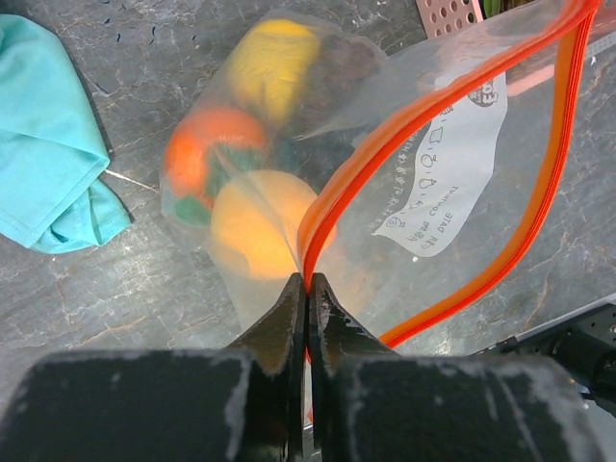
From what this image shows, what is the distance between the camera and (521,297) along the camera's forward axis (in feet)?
1.578

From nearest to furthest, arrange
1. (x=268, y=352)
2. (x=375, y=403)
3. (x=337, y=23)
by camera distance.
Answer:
(x=375, y=403) < (x=268, y=352) < (x=337, y=23)

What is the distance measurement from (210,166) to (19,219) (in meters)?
0.158

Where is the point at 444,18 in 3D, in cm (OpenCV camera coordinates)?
(11.8, -19.1, 33.6)

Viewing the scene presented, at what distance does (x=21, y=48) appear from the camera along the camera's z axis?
0.265 metres

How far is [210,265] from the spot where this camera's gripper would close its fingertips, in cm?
22.7

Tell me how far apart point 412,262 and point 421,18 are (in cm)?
25.1

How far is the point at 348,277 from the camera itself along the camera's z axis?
399 millimetres

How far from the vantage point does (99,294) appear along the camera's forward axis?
12.98 inches

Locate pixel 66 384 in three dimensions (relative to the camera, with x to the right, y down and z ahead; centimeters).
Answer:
(-2.1, 1.3, 3.1)

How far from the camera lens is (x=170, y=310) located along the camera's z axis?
35.1 centimetres

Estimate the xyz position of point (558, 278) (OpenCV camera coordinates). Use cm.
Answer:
(32.6, 6.4, 49.5)

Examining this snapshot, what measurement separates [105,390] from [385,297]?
40.6 cm

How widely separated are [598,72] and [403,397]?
22.68 inches

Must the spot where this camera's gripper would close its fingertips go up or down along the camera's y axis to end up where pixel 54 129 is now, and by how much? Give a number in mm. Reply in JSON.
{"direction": "up", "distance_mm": 95}

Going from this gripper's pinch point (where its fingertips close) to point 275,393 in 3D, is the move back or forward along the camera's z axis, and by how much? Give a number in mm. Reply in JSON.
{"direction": "back", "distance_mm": 103}

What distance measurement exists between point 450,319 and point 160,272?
332 mm

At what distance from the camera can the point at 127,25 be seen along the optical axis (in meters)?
0.299

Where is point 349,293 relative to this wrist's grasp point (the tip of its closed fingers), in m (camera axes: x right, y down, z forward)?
(0.041, 0.048, 0.255)

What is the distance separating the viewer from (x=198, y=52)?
0.318 metres

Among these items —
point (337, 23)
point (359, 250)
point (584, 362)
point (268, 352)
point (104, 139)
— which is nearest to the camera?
point (268, 352)

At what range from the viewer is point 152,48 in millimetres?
307

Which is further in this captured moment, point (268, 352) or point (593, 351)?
point (593, 351)

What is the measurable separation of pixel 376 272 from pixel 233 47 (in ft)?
0.860

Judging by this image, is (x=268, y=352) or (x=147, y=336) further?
(x=147, y=336)

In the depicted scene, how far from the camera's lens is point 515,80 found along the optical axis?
32.4cm

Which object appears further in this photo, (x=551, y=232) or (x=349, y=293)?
(x=551, y=232)
